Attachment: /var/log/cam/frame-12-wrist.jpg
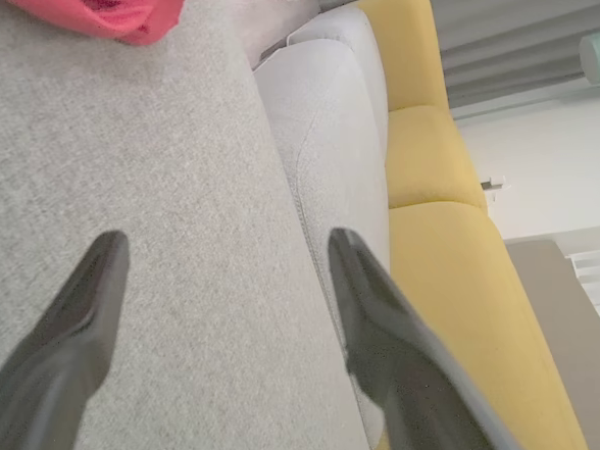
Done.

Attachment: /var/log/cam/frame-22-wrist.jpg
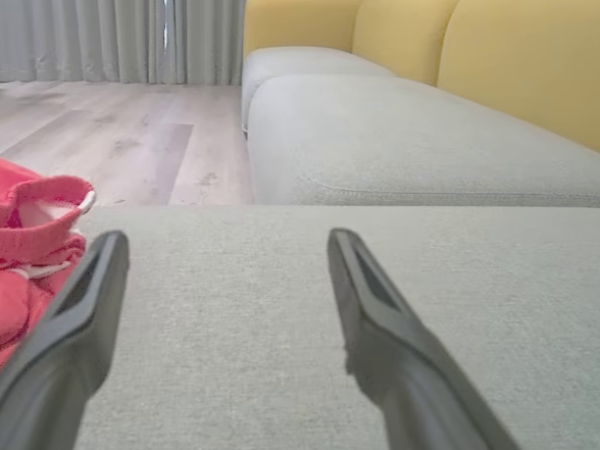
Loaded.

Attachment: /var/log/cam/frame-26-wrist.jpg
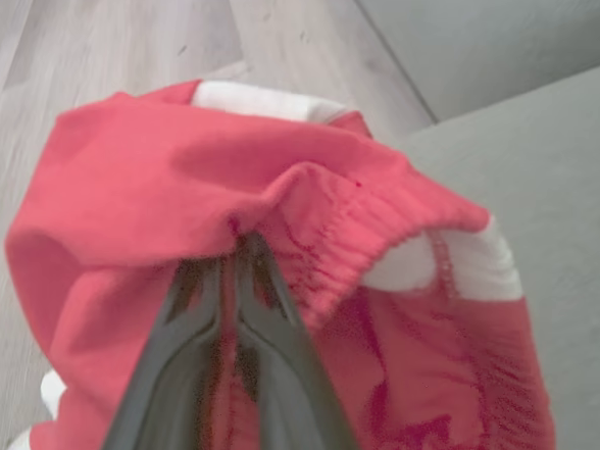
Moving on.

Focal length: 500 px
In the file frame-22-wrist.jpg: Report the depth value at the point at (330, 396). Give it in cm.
26 cm

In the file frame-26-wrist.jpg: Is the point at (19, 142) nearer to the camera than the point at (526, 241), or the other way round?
The point at (526, 241)

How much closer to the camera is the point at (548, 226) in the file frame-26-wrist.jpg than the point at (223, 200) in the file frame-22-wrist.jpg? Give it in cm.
121 cm

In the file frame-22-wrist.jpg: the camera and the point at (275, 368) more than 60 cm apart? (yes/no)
No

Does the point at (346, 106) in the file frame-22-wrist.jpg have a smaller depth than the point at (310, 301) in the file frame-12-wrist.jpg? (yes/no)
No

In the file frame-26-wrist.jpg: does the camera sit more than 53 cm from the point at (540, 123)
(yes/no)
No

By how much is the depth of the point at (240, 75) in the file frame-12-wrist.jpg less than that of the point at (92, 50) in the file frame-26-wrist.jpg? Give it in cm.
100 cm

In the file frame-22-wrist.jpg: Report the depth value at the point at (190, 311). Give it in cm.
31 cm

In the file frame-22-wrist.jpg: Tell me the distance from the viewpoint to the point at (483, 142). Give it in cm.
86 cm

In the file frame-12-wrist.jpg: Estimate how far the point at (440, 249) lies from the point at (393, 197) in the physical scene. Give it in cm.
38 cm

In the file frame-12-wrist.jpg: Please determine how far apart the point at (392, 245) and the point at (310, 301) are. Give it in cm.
121 cm

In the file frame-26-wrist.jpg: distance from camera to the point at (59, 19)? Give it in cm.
153 cm

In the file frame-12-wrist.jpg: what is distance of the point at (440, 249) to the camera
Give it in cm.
150 cm

